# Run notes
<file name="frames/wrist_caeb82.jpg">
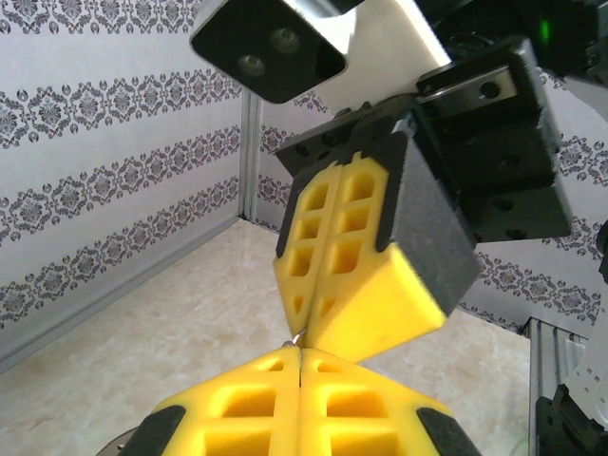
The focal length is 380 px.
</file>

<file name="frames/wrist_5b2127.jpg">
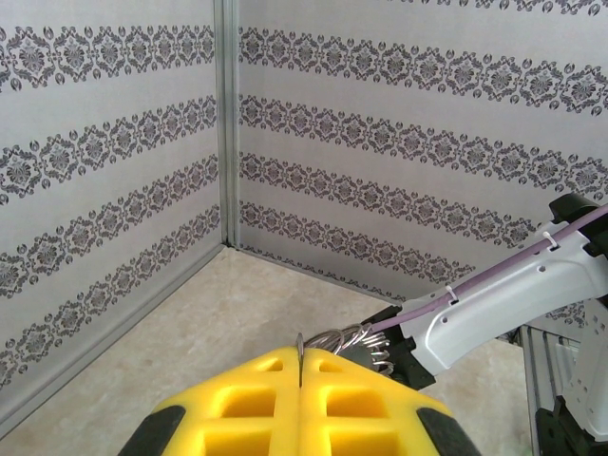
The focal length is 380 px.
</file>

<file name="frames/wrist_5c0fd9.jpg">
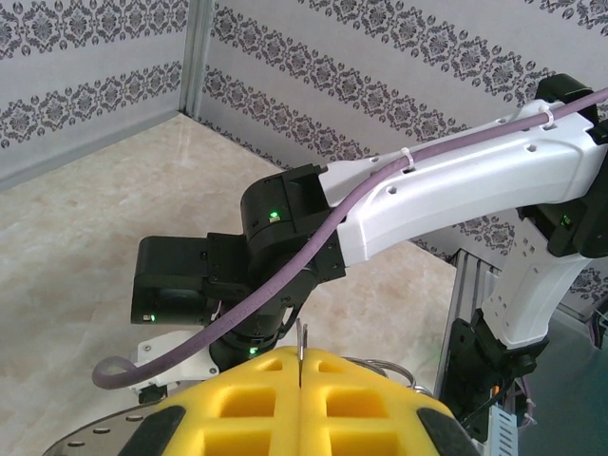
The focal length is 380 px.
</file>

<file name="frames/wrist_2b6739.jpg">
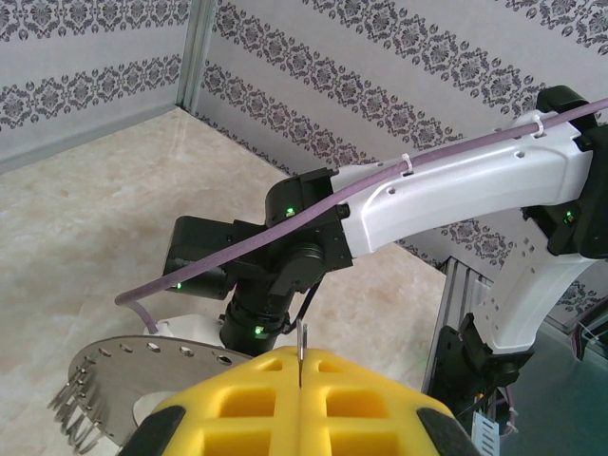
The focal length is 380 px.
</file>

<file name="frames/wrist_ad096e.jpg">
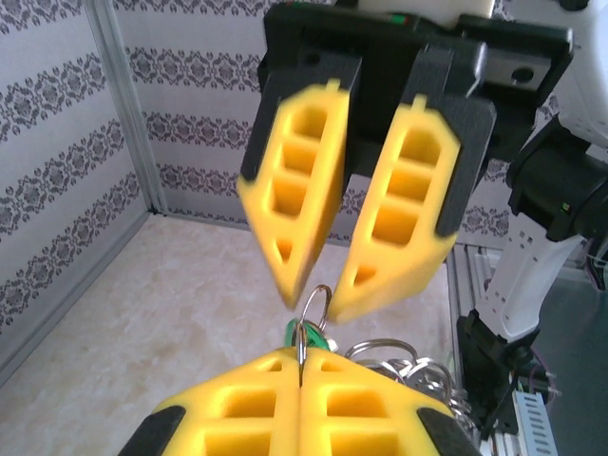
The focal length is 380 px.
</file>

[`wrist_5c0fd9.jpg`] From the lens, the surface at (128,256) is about 54.9 centimetres away.
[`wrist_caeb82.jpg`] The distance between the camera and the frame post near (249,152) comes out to 95.8 centimetres.
